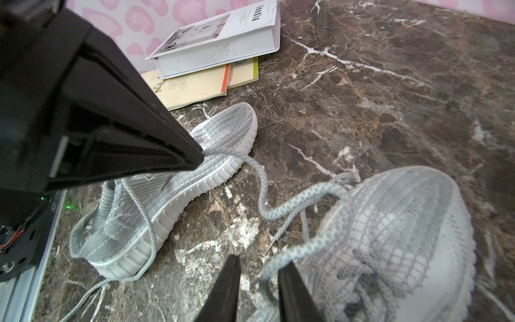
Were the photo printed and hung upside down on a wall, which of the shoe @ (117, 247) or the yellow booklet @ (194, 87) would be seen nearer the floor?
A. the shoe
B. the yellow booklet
B
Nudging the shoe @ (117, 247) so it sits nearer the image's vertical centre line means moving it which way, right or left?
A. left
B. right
B
